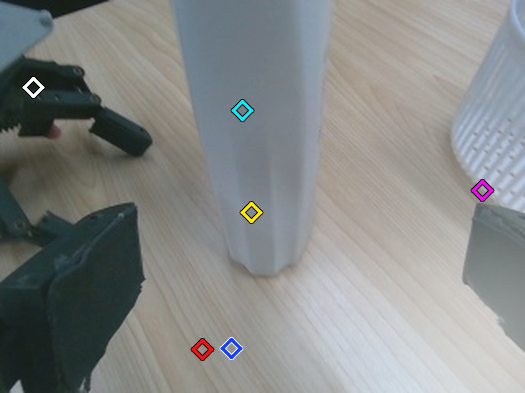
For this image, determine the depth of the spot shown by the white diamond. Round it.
Approx. 23 centimetres.

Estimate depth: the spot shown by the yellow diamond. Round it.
Approx. 16 centimetres.

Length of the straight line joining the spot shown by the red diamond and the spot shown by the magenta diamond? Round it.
Approx. 20 centimetres.

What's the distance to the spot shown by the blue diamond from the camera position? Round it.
Approx. 19 centimetres.

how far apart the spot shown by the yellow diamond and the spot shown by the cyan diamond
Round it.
Approx. 6 centimetres.

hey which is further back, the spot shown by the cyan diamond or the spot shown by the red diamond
The spot shown by the red diamond.

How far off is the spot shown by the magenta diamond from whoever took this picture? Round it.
Approx. 23 centimetres.

